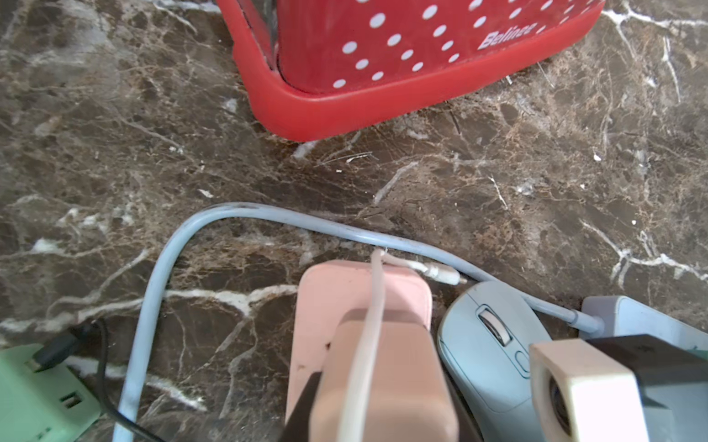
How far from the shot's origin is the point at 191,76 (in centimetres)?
17.9

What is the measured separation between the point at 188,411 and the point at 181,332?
0.034m

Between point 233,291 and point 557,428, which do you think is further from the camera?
point 233,291

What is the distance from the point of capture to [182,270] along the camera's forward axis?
161mm

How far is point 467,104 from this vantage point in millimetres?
218

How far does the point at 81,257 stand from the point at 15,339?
3.8cm

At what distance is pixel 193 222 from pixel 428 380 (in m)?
0.134

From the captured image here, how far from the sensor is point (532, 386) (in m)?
0.119

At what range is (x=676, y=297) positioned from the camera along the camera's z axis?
0.229m

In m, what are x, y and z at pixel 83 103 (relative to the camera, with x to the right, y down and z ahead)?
(-0.137, -0.056, 0.165)

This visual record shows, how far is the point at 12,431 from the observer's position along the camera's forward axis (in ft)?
0.392

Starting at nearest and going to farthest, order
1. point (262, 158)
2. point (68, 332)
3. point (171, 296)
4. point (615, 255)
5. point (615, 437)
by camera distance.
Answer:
1. point (615, 437)
2. point (68, 332)
3. point (171, 296)
4. point (262, 158)
5. point (615, 255)

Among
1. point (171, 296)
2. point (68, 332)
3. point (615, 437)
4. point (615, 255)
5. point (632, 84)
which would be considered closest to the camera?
point (615, 437)

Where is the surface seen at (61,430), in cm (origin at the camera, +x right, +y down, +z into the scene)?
(-10.8, 7.3, 12.3)

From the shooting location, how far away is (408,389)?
0.062 m

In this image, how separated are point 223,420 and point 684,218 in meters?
0.375

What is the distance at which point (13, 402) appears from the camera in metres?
0.121

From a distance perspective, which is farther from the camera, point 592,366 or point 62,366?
point 62,366

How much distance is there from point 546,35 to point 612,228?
14.7 centimetres

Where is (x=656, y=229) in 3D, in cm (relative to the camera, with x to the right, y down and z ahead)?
(25.2, 0.7, 23.8)

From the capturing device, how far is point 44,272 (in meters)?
0.150

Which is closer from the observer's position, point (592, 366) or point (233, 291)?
point (592, 366)

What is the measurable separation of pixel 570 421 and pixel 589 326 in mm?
131
